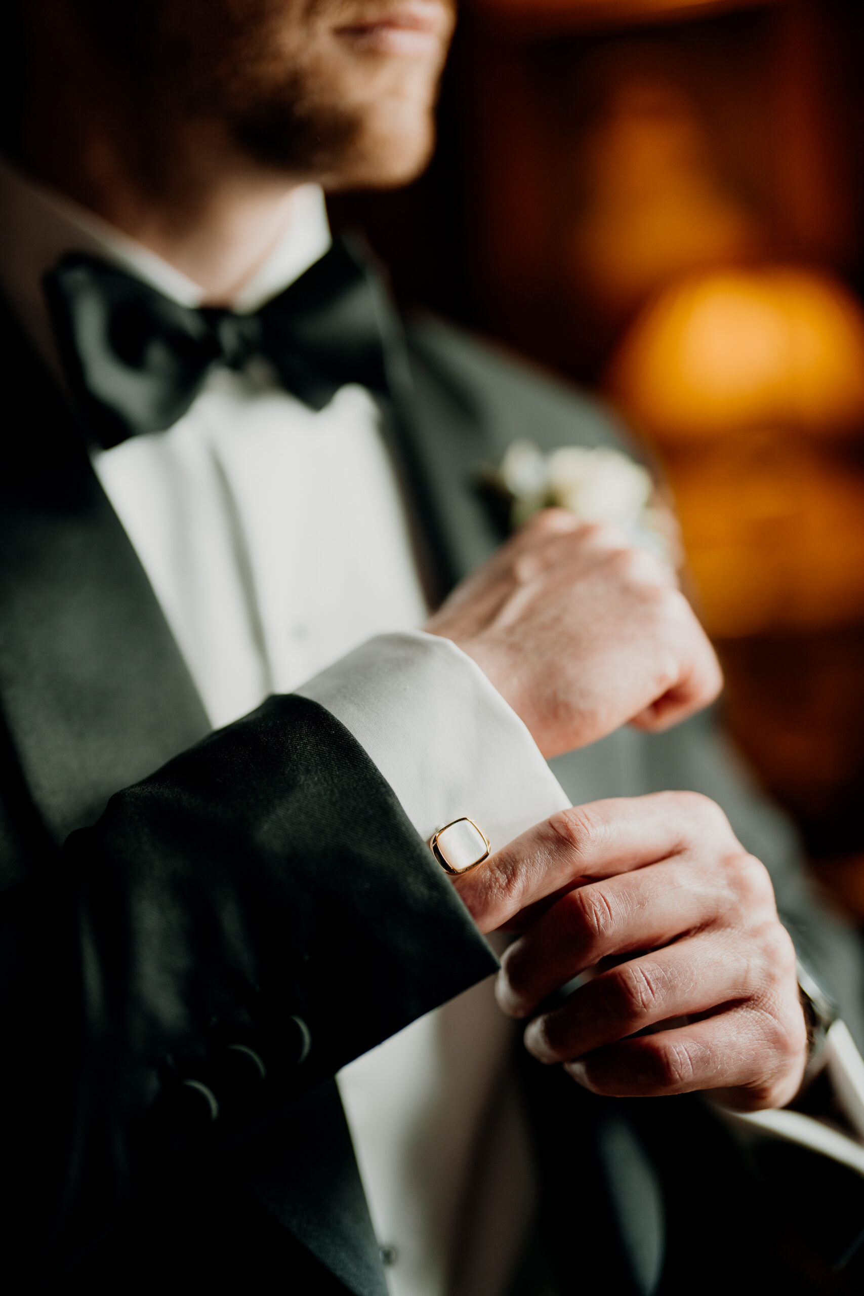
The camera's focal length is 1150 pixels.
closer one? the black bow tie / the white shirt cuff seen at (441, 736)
white shirt cuff
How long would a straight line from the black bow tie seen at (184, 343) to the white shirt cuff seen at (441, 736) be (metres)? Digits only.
0.185
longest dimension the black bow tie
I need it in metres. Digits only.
0.118
